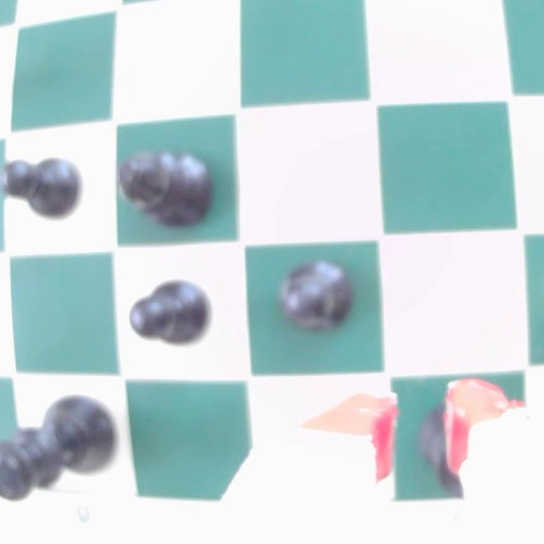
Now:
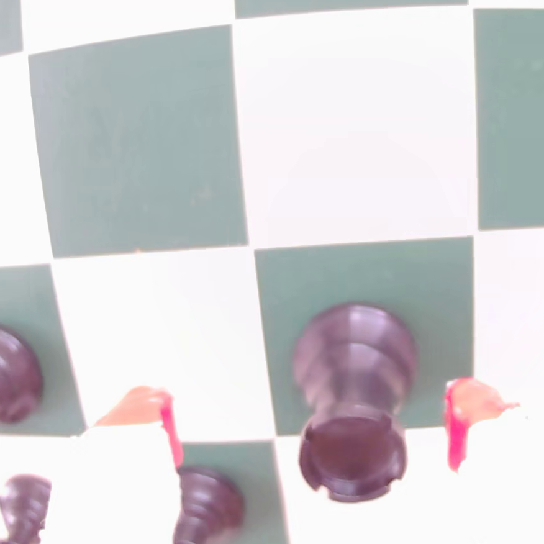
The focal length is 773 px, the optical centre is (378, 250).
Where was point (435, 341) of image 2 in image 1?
[495, 163]
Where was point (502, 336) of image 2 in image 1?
[539, 163]
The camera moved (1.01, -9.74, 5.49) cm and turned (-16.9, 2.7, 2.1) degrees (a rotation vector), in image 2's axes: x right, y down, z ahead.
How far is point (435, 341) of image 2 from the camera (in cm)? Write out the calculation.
In image 1: (495, 163)
Lens distortion: small
With the camera's turn undone = (495, 163) rotated by (16.9, -2.7, -2.1) degrees = (458, -86)
Shift in y = -86 - 341 = -427 px
Pixels from centre = -86 - 250 = -336 px
Depth = (focal length · move down - pixels from centre · move ahead) / shift = (773 · (-9.74) - (-336) · 5.49) / (-427) = (-7529.02 - (-1844.64)) / (-427) = -5684.38 / (-427) = 13.3 cm
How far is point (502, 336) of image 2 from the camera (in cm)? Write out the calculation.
In image 1: (539, 163)
Lens distortion: small
With the camera's turn undone = (539, 163) rotated by (16.9, -2.7, -2.1) degrees = (505, -87)
Shift in y = -87 - 336 = -423 px
Pixels from centre = -87 - 250 = -337 px
Depth = (focal length · move down - pixels from centre · move ahead) / shift = (773 · (-9.74) - (-337) · 5.49) / (-423) = (-7529.02 - (-1850.13)) / (-423) = -5678.89 / (-423) = 13.4 cm
